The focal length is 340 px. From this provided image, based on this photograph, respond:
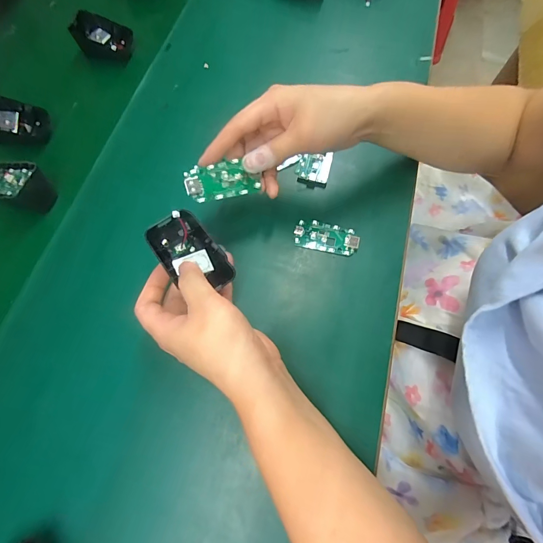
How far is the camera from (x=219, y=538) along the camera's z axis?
250 millimetres

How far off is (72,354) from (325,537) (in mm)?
251

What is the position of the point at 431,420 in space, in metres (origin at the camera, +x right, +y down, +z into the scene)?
(0.154, 0.143, 0.323)

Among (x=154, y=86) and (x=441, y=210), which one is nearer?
(x=154, y=86)

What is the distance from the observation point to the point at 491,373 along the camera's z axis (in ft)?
0.68

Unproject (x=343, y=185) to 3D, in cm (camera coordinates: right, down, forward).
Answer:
(7.9, -9.4, 37.0)

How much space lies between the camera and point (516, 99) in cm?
30.8

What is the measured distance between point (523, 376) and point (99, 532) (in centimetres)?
30.7

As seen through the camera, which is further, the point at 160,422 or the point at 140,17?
the point at 140,17

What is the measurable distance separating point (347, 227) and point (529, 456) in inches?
9.18

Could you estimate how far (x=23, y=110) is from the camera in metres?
0.39

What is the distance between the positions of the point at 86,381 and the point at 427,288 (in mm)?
350

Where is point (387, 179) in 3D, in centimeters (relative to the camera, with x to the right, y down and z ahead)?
(12.4, -9.9, 36.3)

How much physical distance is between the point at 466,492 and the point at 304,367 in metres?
0.19

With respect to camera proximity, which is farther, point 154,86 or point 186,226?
point 154,86

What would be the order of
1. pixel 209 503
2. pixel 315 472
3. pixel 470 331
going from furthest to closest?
1. pixel 209 503
2. pixel 470 331
3. pixel 315 472

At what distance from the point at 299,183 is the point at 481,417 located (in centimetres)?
26.8

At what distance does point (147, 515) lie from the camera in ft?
0.83

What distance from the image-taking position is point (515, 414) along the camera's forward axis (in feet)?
0.61

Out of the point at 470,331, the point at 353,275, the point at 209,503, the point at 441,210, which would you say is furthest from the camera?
the point at 441,210

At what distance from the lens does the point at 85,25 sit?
0.43 m

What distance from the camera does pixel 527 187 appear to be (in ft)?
1.47

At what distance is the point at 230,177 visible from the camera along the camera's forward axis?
292mm
